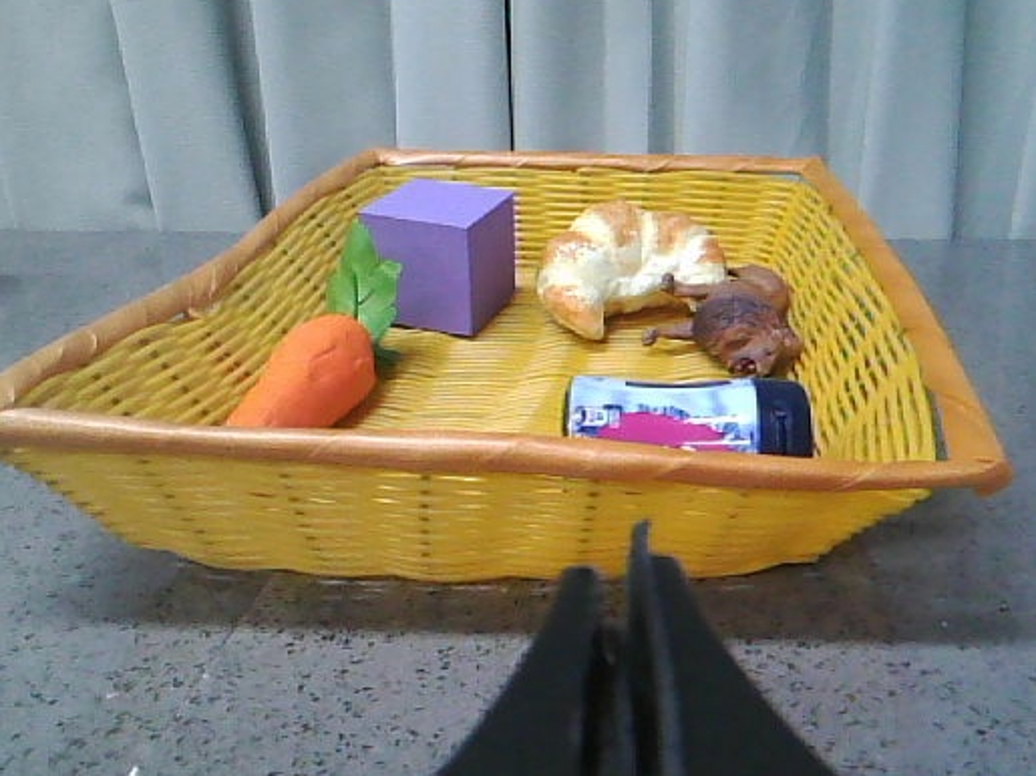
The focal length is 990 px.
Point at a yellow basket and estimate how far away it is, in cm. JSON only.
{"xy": [451, 481], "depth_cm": 26.3}
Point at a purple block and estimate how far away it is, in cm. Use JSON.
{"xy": [445, 230], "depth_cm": 47.9}
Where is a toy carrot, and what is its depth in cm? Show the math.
Location: (320, 370)
Edges: (297, 326), (374, 376)
Span in pixels = sqrt((374 - 297)^2 + (376 - 326)^2) = 92 px
Physical span ≈ 3.8 cm
Depth = focal length * physical span / span in pixels = 990 * 3.8 / 92 = 40.9 cm
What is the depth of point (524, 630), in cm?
29.1
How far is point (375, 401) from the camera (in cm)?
42.9
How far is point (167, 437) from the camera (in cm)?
25.7
